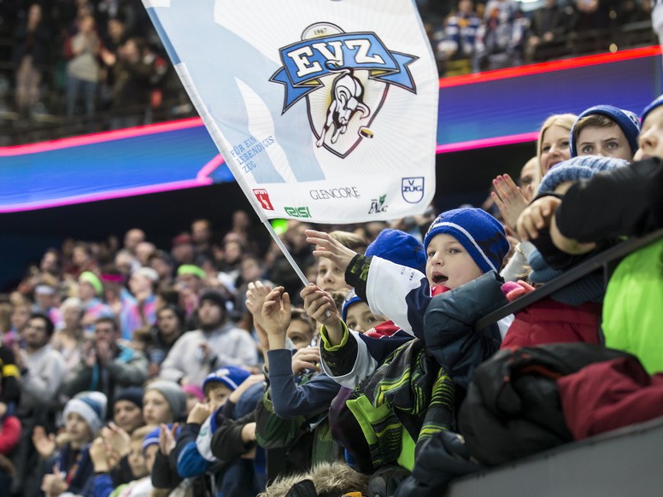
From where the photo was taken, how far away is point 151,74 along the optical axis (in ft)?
43.9

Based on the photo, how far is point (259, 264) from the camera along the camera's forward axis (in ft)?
30.7

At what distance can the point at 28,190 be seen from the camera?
46.6 ft

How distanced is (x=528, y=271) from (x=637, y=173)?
164 centimetres

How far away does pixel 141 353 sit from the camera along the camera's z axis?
820 centimetres

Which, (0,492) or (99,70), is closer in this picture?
(0,492)

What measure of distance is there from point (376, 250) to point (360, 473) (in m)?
0.72

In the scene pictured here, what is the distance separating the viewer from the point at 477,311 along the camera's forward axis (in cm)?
274

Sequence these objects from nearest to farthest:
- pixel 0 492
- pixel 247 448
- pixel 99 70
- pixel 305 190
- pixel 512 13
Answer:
1. pixel 305 190
2. pixel 247 448
3. pixel 0 492
4. pixel 512 13
5. pixel 99 70

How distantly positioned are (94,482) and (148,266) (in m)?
4.48

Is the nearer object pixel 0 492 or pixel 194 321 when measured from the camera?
pixel 0 492

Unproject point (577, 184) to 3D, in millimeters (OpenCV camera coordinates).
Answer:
(516, -134, 2294)

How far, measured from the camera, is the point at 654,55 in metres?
9.99

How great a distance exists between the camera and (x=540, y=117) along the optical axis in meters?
10.7

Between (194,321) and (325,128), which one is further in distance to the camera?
(194,321)

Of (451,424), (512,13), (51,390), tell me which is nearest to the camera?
(451,424)

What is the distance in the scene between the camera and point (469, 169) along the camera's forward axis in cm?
1166

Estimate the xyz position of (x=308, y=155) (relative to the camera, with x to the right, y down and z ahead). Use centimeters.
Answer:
(-8, -31, 370)

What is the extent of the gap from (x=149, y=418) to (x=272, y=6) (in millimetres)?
3126

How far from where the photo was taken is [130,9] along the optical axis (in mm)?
14864

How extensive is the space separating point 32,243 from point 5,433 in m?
8.60

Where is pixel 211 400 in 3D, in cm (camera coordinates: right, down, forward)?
(-57, 72, 515)

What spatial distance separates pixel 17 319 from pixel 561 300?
8.55 metres
